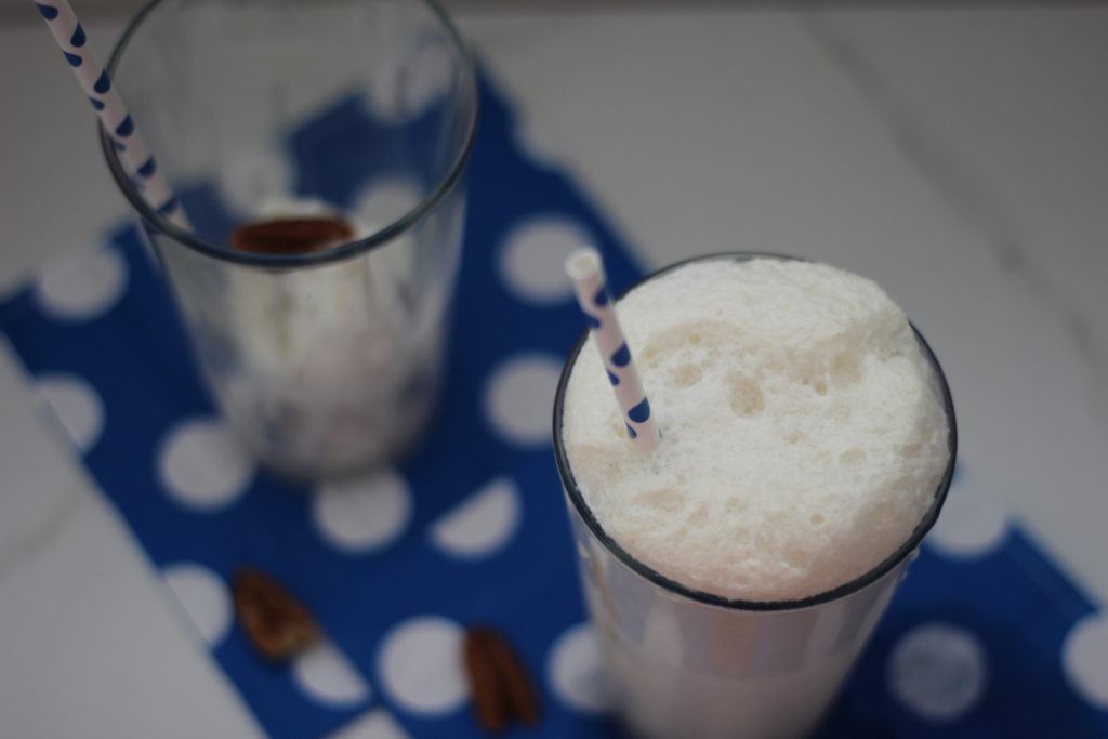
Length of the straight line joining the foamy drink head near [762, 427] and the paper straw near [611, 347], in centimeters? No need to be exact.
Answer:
5 cm
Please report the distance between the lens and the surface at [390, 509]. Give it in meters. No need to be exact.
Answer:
0.57 m
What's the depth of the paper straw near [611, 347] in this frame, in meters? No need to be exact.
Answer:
0.41 m
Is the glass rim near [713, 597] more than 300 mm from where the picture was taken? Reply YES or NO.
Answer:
YES
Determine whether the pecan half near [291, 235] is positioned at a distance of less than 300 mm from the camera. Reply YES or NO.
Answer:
NO
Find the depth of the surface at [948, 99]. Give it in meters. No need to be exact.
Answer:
0.63 m
